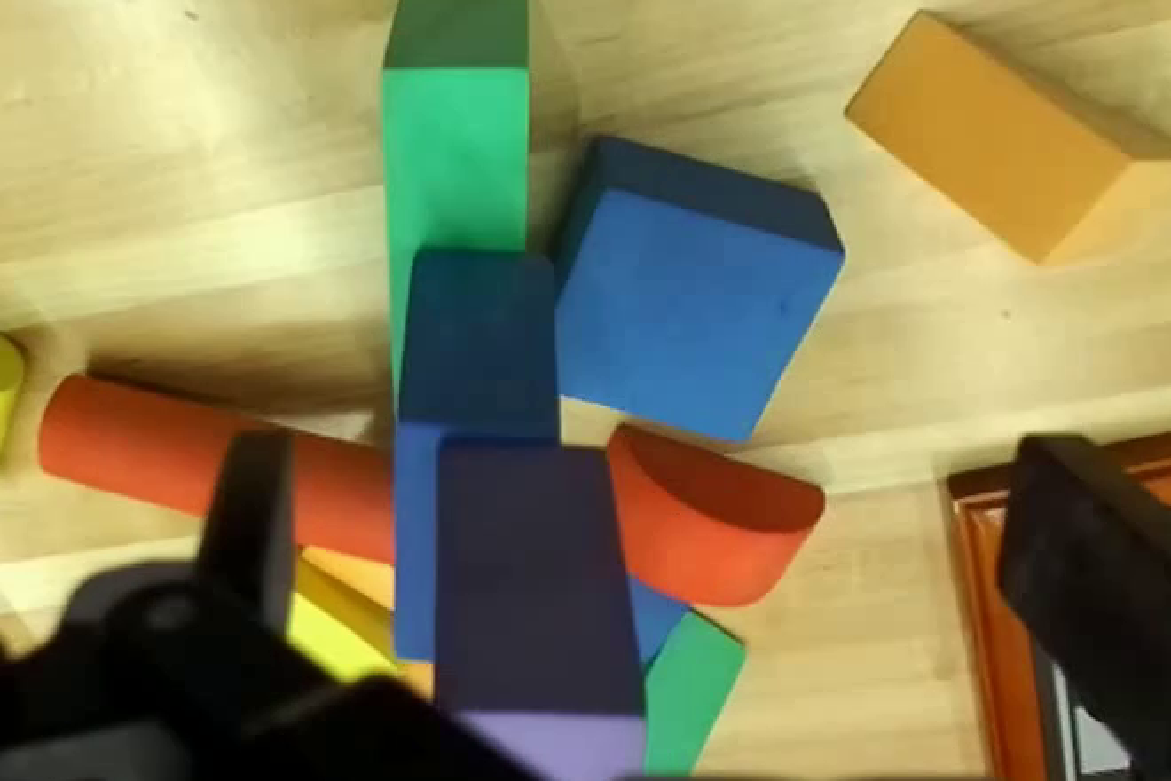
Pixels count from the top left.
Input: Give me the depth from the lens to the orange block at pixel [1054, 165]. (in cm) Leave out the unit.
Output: 35.4
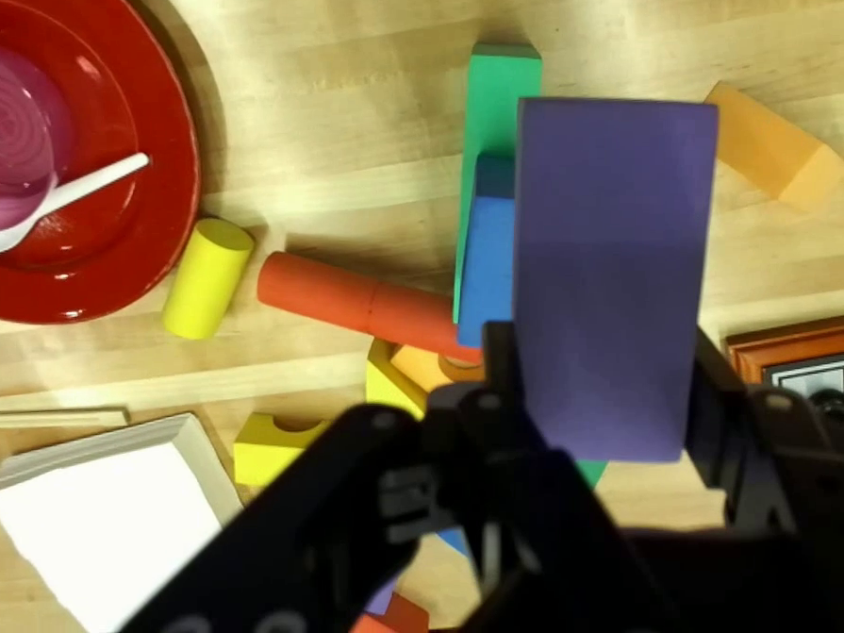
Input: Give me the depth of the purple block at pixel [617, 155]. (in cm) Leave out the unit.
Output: 13.2
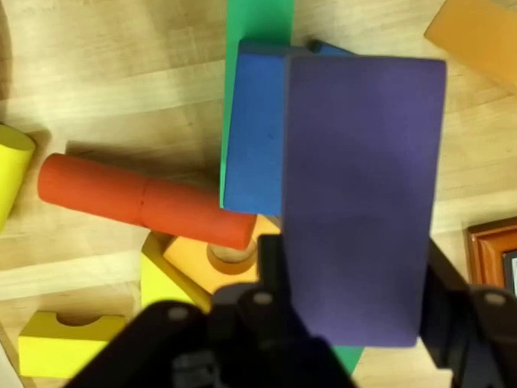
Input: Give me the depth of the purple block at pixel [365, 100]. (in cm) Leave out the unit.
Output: 13.2
